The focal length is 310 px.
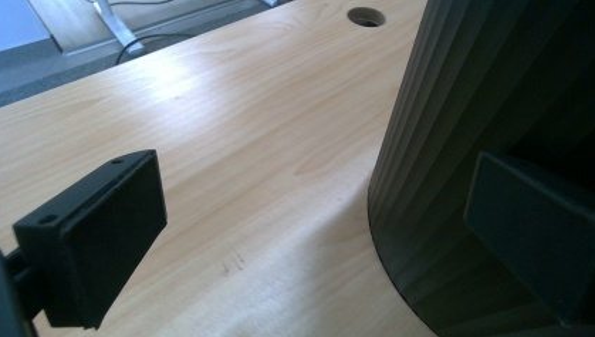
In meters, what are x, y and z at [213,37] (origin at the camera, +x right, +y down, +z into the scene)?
(-0.093, -0.145, 0.341)

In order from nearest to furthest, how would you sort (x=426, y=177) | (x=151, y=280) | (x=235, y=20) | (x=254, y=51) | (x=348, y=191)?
(x=426, y=177), (x=151, y=280), (x=348, y=191), (x=254, y=51), (x=235, y=20)

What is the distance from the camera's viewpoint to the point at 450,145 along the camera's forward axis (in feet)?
0.338

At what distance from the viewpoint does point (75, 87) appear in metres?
0.283

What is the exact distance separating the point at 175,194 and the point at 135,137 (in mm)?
69

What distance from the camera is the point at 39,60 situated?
1.261m

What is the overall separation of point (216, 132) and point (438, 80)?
0.194m

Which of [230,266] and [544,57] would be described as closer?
[544,57]

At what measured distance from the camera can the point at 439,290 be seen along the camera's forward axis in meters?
0.151

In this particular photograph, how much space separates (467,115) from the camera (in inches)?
3.67

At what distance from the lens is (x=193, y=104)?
0.277 meters

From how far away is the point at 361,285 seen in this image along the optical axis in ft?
0.621

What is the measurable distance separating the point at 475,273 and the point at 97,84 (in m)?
0.328

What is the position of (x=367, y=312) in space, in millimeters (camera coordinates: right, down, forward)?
(41, 84, 180)

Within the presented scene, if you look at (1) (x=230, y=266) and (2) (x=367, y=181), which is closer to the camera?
(1) (x=230, y=266)

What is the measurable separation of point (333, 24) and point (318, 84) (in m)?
0.115

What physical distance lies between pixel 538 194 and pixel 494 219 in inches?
0.55

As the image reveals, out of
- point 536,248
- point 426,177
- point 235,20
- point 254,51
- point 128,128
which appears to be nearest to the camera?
point 536,248

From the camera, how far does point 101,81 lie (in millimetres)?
289

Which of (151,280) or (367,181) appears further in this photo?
(367,181)

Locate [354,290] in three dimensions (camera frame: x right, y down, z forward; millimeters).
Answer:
(35, 74, 187)

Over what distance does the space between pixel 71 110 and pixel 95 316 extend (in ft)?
0.879

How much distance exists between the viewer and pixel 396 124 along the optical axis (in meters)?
0.161
